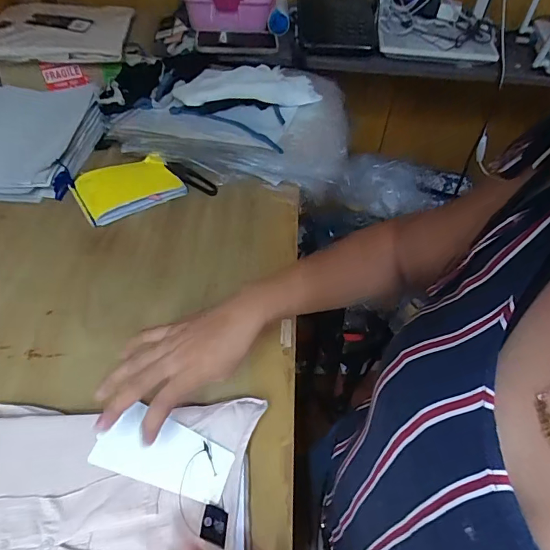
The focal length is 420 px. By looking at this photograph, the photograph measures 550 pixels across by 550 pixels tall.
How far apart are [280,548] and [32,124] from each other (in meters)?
0.739

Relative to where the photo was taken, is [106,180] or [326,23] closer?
[106,180]

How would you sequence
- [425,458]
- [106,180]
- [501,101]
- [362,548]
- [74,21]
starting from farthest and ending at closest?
[501,101] → [74,21] → [106,180] → [362,548] → [425,458]

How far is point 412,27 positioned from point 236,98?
0.415 meters

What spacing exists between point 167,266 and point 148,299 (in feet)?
0.183

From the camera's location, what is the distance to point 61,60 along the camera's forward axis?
0.762 meters

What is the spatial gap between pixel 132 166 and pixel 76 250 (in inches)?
6.84

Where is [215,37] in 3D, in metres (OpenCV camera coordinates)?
(-0.117, -0.464, 0.815)

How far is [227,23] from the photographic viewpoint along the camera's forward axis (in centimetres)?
81.9

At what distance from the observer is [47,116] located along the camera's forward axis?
0.722m

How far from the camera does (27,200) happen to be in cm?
61.6

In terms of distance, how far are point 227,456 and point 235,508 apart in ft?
0.138

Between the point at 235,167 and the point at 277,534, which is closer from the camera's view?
the point at 277,534

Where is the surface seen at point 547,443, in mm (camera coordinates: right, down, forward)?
(115, 71, 175)

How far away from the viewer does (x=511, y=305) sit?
20.7cm

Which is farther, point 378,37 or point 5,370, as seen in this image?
point 378,37

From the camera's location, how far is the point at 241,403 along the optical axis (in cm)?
40.5

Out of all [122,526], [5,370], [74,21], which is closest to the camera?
[122,526]

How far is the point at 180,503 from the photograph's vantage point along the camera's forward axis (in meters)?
0.340

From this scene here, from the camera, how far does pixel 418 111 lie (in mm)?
1072

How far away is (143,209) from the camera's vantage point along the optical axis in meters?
0.607

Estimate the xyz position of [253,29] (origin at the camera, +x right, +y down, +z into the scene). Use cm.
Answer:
(-4.4, -50.0, 84.8)

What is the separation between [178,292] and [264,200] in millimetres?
206
